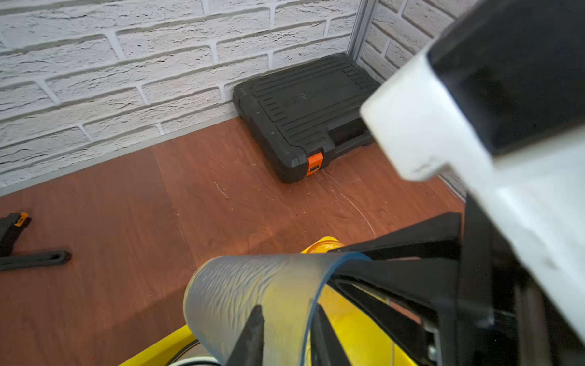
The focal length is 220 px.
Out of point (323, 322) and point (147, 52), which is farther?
point (147, 52)

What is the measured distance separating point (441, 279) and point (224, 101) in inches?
24.20

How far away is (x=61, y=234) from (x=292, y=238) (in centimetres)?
43.8

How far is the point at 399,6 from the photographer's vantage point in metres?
0.546

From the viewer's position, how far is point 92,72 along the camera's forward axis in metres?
0.405

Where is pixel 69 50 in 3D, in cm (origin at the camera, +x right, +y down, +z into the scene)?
(-37.6, -21.0, 36.9)

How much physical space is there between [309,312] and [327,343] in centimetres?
1.8

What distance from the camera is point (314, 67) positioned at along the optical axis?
2.000 ft

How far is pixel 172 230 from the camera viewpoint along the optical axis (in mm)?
426

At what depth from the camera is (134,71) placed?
44.0 cm

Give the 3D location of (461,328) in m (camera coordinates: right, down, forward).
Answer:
(0.060, 0.048, 0.077)

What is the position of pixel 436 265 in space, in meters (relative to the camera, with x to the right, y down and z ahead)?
(0.060, 0.032, 0.092)

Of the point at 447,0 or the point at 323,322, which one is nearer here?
the point at 323,322

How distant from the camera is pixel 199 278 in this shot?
169 millimetres

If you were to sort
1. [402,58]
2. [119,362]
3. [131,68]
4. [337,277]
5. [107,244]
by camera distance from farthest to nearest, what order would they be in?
[402,58], [131,68], [107,244], [119,362], [337,277]

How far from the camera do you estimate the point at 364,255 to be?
0.406 feet

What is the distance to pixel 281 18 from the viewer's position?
0.527 m

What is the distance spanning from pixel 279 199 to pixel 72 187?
0.433 m

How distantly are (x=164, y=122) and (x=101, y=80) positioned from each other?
0.140 metres

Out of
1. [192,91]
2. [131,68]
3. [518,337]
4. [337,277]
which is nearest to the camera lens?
[518,337]

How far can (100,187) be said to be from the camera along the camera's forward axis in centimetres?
45.6

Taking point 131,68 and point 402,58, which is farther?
point 402,58

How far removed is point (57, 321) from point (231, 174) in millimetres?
363
